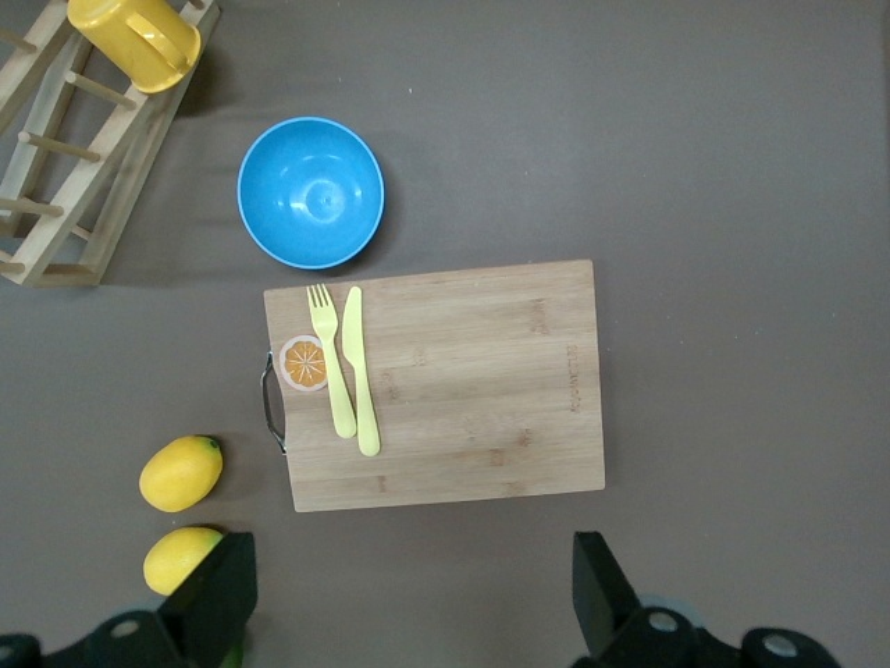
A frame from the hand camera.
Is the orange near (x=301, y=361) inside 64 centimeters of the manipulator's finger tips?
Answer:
Yes.
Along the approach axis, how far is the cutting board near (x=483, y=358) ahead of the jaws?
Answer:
~0.378 meters.
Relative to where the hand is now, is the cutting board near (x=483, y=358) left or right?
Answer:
Right.
